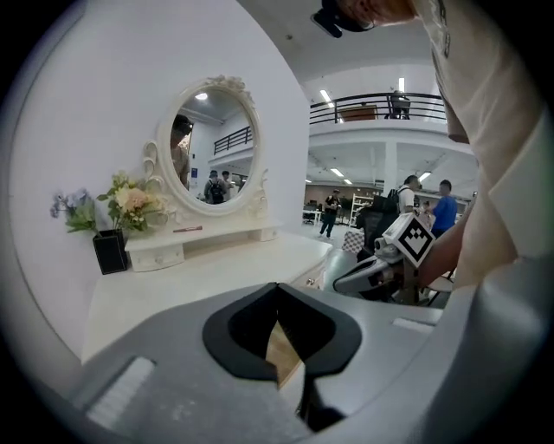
[request] Point (368, 192) is how far from the camera? In meters, please. A rough figure will do.
[reply] 4.5 metres
[request] Can you measure point (191, 282) to point (253, 130)? In meters, please. A rough figure will do.
[reply] 0.8 metres
[request] From the camera's point of view, is point (191, 282) or point (357, 190) farther away?
[reply] point (357, 190)
